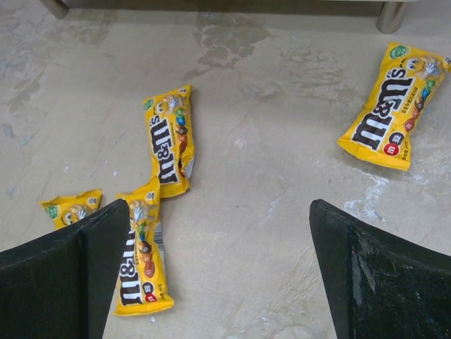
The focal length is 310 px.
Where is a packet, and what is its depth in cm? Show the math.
Pixel: (375, 140)
Endpoints: (369, 161), (422, 51)
Size in the image = √((422 - 369)² + (161 - 51)²) = 122 px
Real size ≈ 11.5 cm
Depth = focal length · real size / size in the image = 310 · 11.5 / 122 = 29.2 cm
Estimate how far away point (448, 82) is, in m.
0.296
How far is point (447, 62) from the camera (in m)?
0.278
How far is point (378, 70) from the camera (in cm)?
31.7
